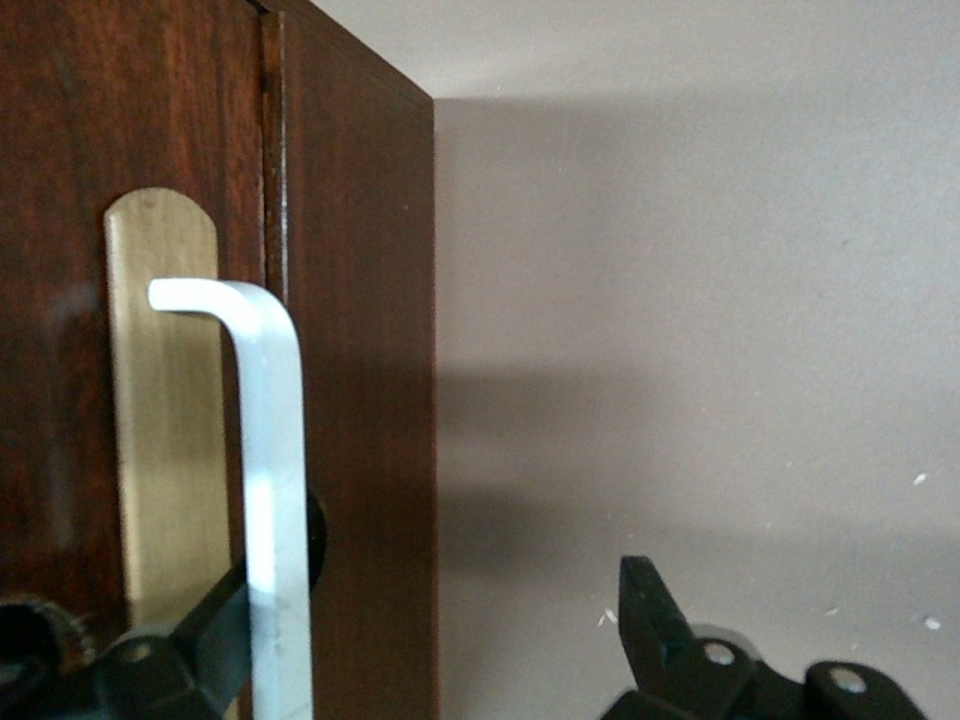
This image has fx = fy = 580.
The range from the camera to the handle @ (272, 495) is 4.9 in.
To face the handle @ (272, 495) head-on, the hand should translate 1.4 in left and 1.5 in up.
